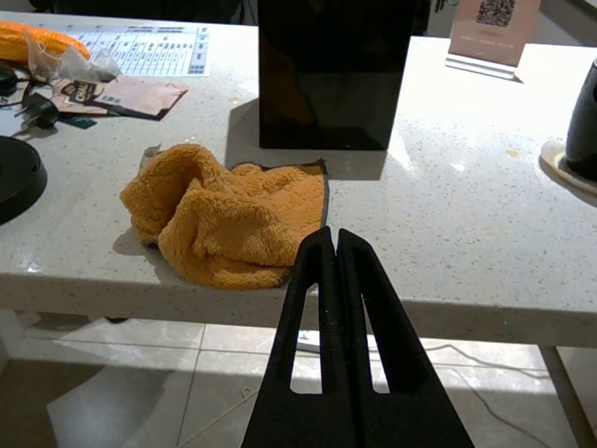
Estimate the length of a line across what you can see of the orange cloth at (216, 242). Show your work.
Real size ≈ 8.1 cm
Endpoints: (211, 286), (227, 169)
Size in the image = √((227 - 211)² + (286 - 169)²) = 118 px
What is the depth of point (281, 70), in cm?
42.1
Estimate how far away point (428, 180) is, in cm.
44.8
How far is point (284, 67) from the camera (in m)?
0.419
